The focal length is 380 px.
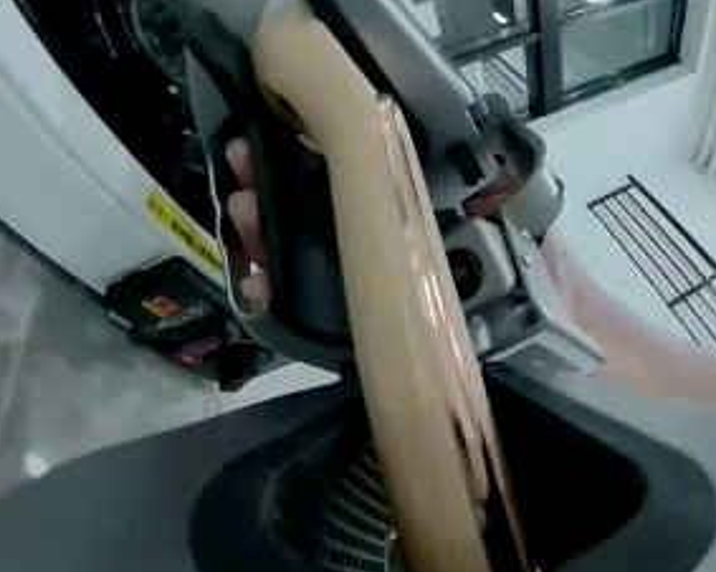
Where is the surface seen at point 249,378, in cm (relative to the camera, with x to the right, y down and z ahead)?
(-7.6, 6.5, 27.8)

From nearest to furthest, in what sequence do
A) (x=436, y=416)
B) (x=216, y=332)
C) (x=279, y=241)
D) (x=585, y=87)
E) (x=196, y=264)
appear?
1. (x=436, y=416)
2. (x=279, y=241)
3. (x=196, y=264)
4. (x=216, y=332)
5. (x=585, y=87)

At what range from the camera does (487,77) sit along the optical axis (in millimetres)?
2766

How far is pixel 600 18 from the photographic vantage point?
2.344 meters

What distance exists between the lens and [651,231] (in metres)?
3.175

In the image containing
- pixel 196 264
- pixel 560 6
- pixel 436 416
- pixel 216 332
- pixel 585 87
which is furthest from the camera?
pixel 585 87

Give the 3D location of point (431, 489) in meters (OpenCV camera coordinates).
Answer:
(0.014, 0.046, 0.083)

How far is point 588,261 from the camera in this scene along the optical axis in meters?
3.372

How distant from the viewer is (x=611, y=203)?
3496 mm

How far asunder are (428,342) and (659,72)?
4471 mm

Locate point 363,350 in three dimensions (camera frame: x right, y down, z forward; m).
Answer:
(0.001, 0.015, 0.093)

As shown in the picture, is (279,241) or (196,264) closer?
(279,241)

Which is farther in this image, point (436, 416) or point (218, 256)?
point (218, 256)

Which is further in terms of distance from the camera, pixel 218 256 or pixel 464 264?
pixel 218 256

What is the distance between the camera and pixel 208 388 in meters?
0.280

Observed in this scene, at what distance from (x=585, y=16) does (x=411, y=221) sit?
3663mm

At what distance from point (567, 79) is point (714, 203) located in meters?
2.233

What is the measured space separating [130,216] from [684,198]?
15.555 feet

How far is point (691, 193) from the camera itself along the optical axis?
10.222 ft

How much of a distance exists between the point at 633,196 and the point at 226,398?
4491 millimetres

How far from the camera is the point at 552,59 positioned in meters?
2.572

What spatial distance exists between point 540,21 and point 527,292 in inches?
129.70

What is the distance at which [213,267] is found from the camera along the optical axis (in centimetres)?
19.8
